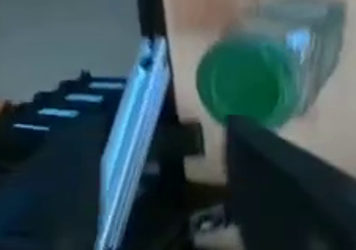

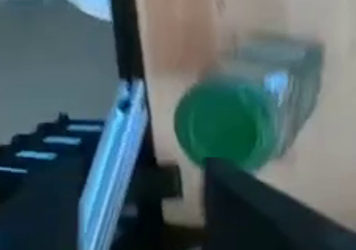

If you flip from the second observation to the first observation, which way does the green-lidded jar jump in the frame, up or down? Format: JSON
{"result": "up"}
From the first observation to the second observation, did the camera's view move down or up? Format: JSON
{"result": "up"}
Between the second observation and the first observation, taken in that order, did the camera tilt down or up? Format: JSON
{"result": "down"}
